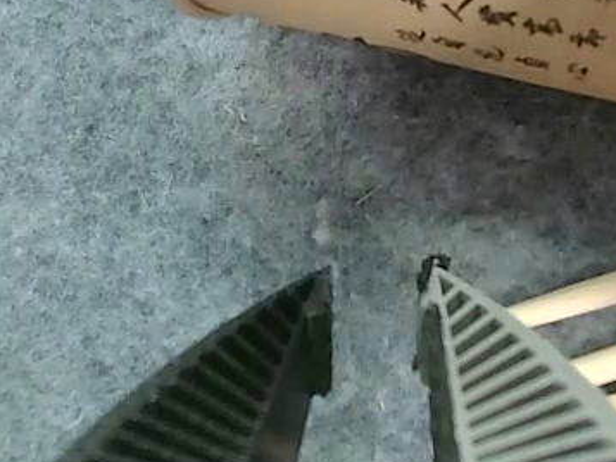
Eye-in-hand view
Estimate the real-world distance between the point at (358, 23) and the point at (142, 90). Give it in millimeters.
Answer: 74 millimeters
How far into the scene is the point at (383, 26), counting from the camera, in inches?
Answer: 4.7 inches
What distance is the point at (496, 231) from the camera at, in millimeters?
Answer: 150 millimeters
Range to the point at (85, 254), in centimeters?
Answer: 18.0 centimeters
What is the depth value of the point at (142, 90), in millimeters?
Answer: 179 millimeters
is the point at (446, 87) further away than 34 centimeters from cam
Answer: no
